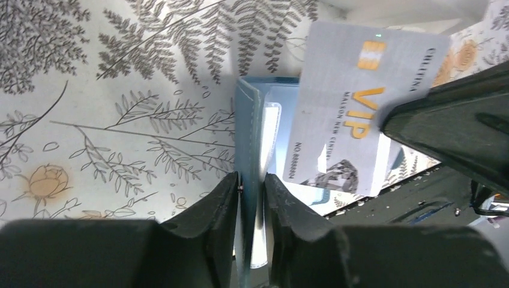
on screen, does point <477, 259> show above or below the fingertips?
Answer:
Point <477, 259> appears below the fingertips in the photo.
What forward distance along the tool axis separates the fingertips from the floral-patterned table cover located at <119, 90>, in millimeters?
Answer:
Roughly 31 millimeters ahead of the tips.
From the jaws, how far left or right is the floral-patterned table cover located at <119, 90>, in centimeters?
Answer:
Roughly 7.2 centimeters to the left for the floral-patterned table cover located at <119, 90>.
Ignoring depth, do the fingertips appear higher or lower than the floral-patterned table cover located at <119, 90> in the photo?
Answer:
In the photo, the fingertips appear lower than the floral-patterned table cover located at <119, 90>.
